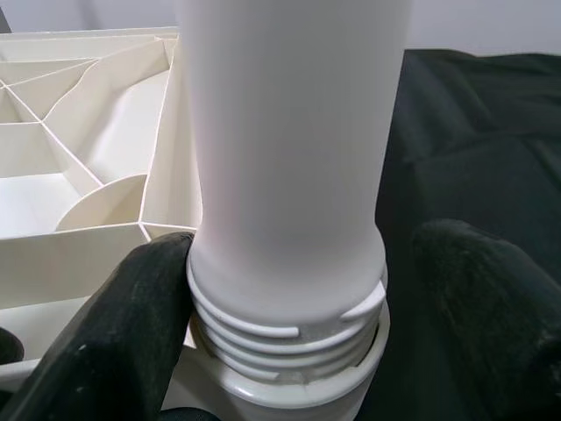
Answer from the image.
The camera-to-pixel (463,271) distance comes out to 7 cm.
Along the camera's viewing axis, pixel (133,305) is 6 cm out.
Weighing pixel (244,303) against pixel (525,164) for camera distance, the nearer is pixel (244,303).
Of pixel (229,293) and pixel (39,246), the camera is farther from pixel (39,246).
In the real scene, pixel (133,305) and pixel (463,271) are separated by 6 cm, point to point.
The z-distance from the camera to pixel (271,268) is 6 cm.
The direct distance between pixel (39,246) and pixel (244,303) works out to 9 cm.
